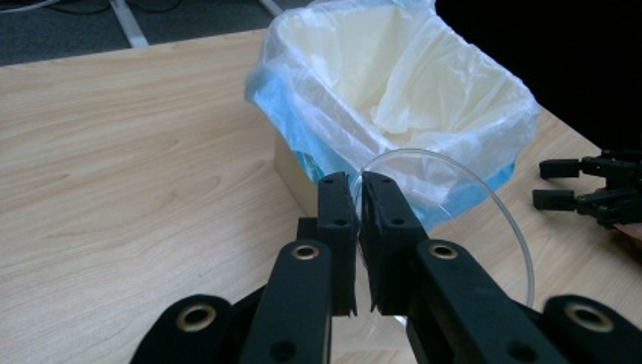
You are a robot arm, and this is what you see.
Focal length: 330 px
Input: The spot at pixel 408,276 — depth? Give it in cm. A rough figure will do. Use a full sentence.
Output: The distance between the lens and the spot at pixel 408,276 is 8 cm.
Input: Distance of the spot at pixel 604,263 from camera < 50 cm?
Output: yes
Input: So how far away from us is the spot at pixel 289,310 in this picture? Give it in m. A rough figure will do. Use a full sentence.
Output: Relative to the camera, the spot at pixel 289,310 sits at a depth of 0.06 m.
